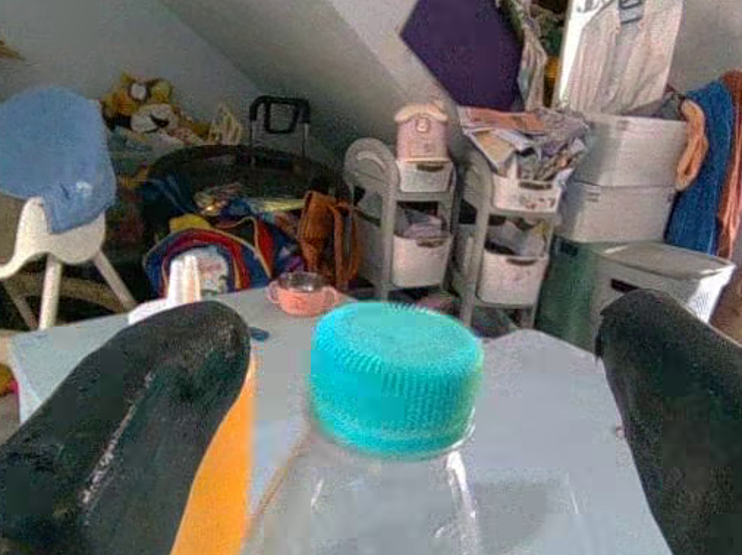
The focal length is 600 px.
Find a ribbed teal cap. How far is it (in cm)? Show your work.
Location: (395, 378)
Opposite edges: (310, 373), (478, 390)
Apparent size = √((478 − 310)² + (390 − 373)²) = 169 px
Physical size ≈ 2.7 cm
Depth = focal length × physical size / apparent size = 600 × 2.7 / 169 = 9.6 cm
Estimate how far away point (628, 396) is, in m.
0.092
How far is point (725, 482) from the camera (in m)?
0.069
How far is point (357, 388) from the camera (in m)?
0.090
